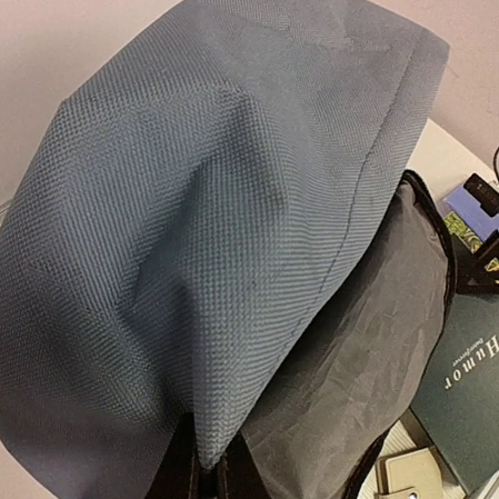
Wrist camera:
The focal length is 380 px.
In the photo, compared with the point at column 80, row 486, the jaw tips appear higher.
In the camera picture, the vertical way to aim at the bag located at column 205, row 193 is up.
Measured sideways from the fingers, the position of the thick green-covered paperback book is 12 in to the right.
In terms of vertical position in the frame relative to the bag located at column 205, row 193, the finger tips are further down.
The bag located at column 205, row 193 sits 4 in from the camera.
